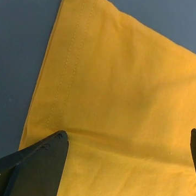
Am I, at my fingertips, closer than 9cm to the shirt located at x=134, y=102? Yes
